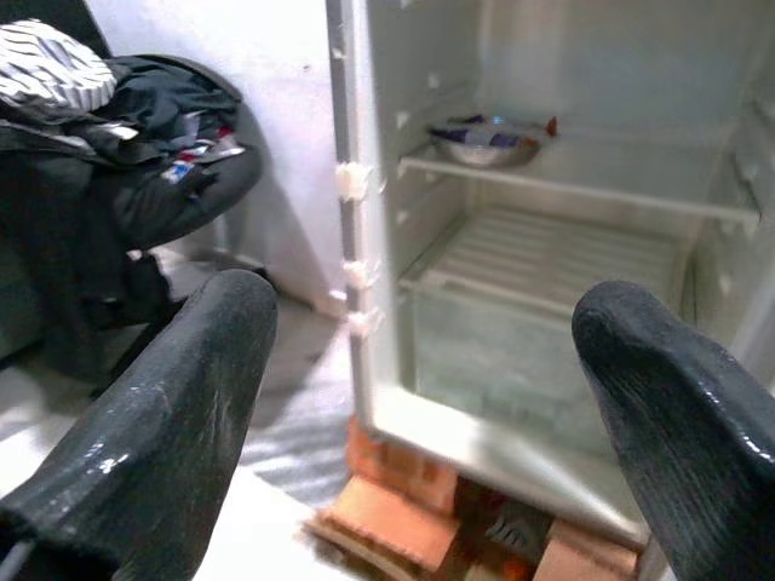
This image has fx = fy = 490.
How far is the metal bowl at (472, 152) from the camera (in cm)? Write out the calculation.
True size ≈ 11.5 cm
Opposite edges: (438, 152), (535, 153)
Apparent size = √((535 − 438)² + (153 − 152)²) = 97 px
Distance = focal length × true size ÷ apparent size = 490 × 11.5 ÷ 97 = 58.1 cm
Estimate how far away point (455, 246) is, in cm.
74.1
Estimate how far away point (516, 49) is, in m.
0.723
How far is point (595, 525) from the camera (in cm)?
64.9
